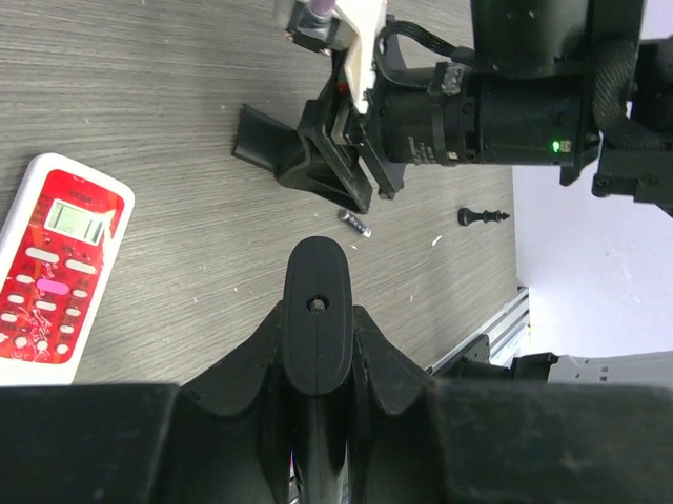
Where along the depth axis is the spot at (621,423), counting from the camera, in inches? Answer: 1.3 inches
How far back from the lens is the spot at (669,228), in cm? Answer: 67.8 centimetres
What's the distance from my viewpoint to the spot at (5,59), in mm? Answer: 220 millimetres
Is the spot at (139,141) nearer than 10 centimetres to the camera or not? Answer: No
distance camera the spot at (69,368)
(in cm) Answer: 23.2 centimetres
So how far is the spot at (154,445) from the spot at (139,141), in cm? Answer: 27.5 centimetres
